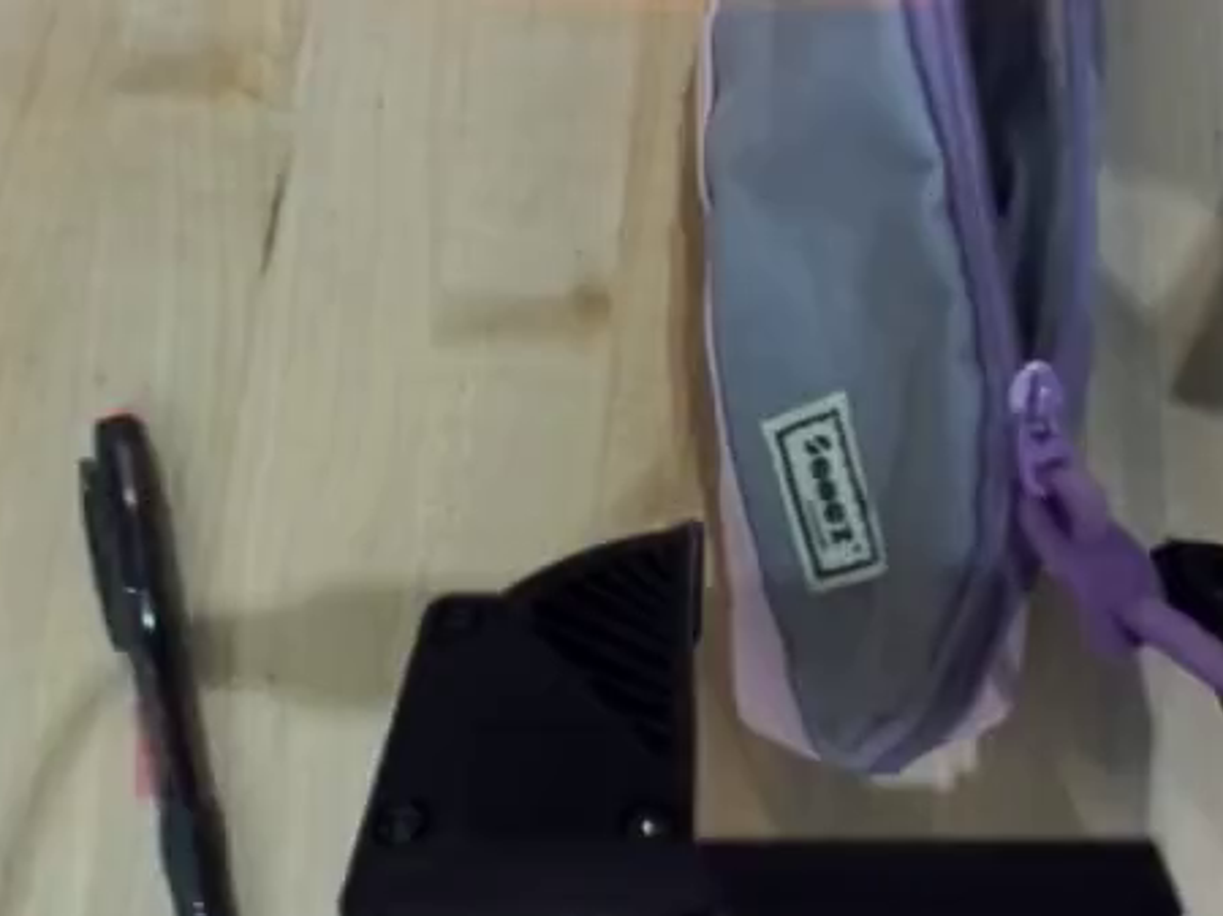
Next, the distance between the black pen at [148, 691] and the small woven label at [824, 490]. Measure in cm. Use a full sentence.

distance from the black pen at [148, 691] to the small woven label at [824, 490] is roughly 16.0 cm

length the small woven label at [824, 490] please
Measure in cm. Use a full sentence.

Along its longest axis, the small woven label at [824, 490] measures 3.9 cm.

What's the camera's distance to the black pen at [148, 691]? Measure in cm. Use a full sentence.

The distance between the lens and the black pen at [148, 691] is 22.6 cm.

Depth reading at the small woven label at [824, 490]? Measure in cm. Use a full sentence.

The depth of the small woven label at [824, 490] is 21.0 cm.

